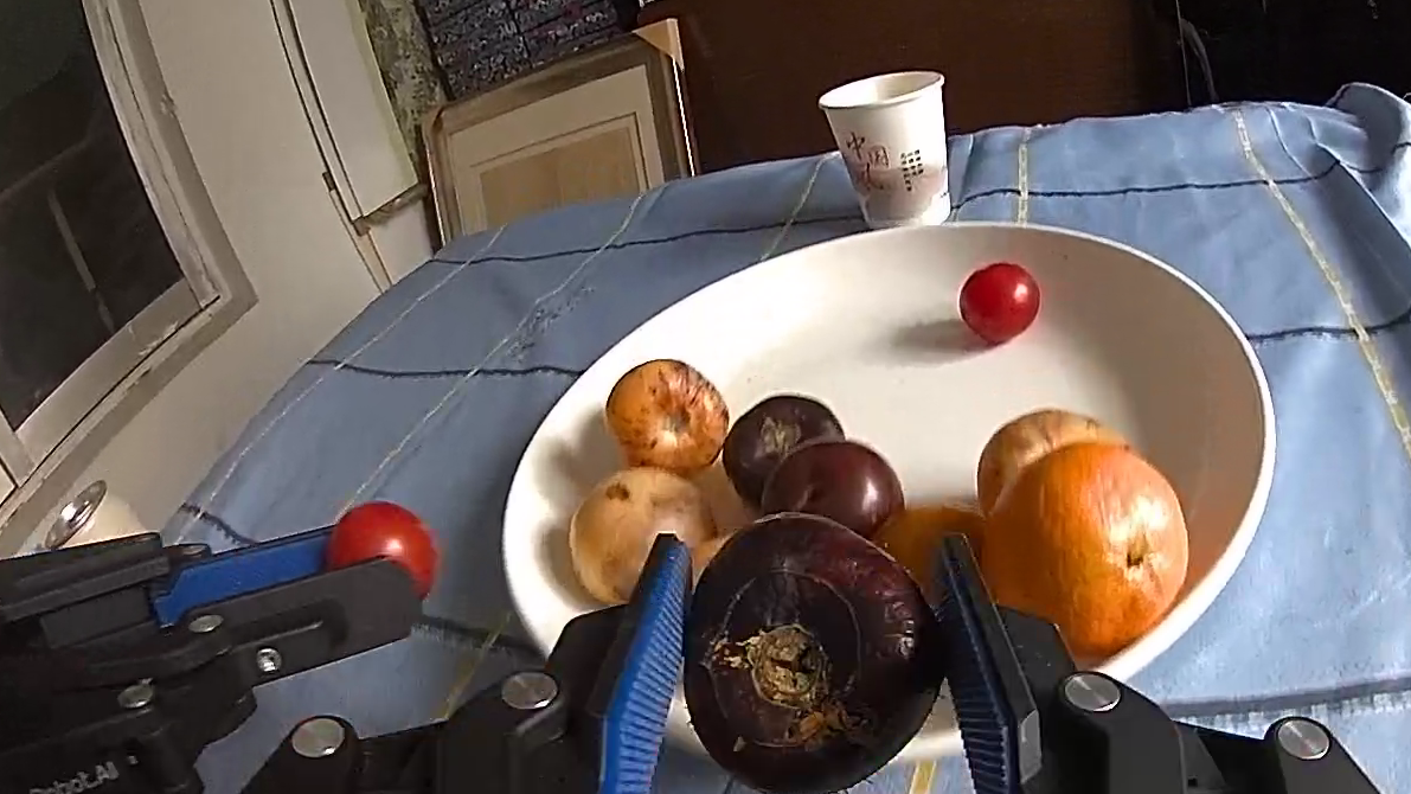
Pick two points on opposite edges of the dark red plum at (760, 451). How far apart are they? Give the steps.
Real span ≈ 3.9 cm
Opposite edges: (729, 478), (818, 402)
Apparent span = √((818 − 729)² + (478 − 402)²) = 117 px
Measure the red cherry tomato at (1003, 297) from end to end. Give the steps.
Real span ≈ 3.3 cm
Opposite edges: (967, 326), (1031, 275)
Apparent span = √((1031 − 967)² + (326 − 275)²) = 82 px
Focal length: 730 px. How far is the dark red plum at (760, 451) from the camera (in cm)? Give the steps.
Distance = focal length × real span ÷ apparent span = 730 × 3.9 ÷ 117 = 24.3 cm
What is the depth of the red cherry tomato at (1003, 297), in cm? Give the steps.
Distance = focal length × real span ÷ apparent span = 730 × 3.3 ÷ 82 = 29.4 cm
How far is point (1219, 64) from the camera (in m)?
0.929
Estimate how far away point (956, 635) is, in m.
0.101
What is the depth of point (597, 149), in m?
1.301
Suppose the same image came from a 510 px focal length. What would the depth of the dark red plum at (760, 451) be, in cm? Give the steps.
Distance = focal length × real span ÷ apparent span = 510 × 3.9 ÷ 117 = 17.0 cm
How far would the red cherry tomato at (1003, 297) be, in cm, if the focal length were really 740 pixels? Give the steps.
Distance = focal length × real span ÷ apparent span = 740 × 3.3 ÷ 82 = 29.8 cm
